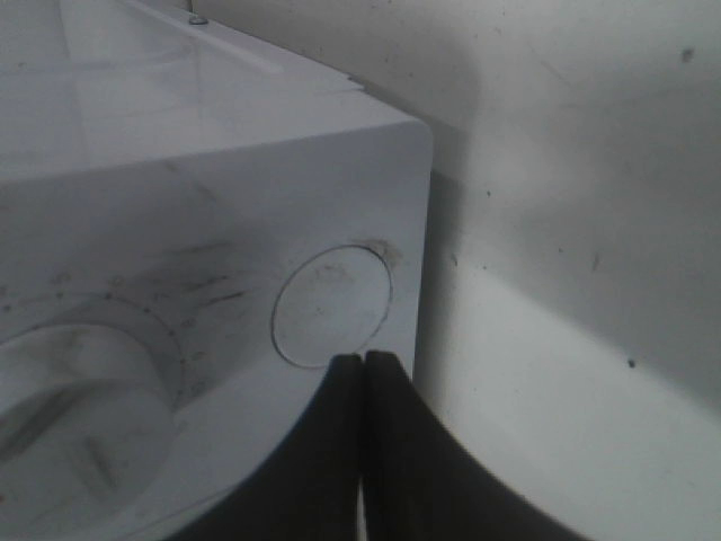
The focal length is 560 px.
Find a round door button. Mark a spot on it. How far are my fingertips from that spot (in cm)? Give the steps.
Where the fingertips would meet: at (361, 395), depth ≈ 12.0 cm
Round door button: at (332, 307), depth ≈ 14.5 cm
Forward = object depth - fingertip depth = 14.5 - 12.0 = 2.5 cm
Right of the fingertips ≈ -0.7 cm
Down from the fingertips ≈ -1.6 cm
Total distance = sqrt(forward^2 + right^2 + down^2) = sqrt(2.5^2 + (-0.7)^2 + (-1.6)^2) = 3.0 cm
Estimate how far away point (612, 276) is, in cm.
12.7
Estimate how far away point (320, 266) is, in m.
0.137
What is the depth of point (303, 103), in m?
0.146
